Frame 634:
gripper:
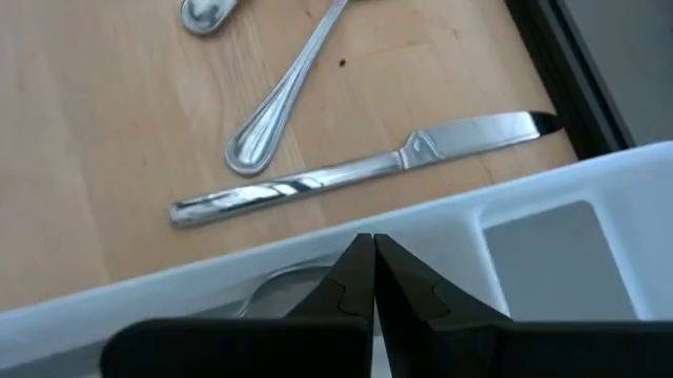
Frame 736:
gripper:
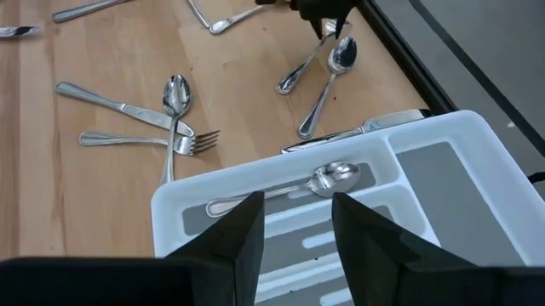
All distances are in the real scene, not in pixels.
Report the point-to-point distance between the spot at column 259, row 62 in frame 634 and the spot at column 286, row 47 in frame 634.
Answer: 1.7 centimetres
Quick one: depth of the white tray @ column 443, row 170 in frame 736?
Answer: 34.3 centimetres
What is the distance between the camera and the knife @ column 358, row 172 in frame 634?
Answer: 16.9 centimetres
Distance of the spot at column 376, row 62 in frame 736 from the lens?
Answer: 42.1 centimetres
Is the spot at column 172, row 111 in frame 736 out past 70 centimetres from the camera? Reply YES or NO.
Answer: NO
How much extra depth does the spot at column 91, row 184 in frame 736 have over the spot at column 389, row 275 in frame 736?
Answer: 26.4 centimetres
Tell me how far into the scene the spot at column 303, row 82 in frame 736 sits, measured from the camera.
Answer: 40.3 centimetres
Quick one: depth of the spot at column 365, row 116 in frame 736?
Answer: 37.9 centimetres
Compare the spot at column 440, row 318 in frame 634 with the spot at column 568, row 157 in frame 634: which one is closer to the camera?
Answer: The spot at column 440, row 318 in frame 634
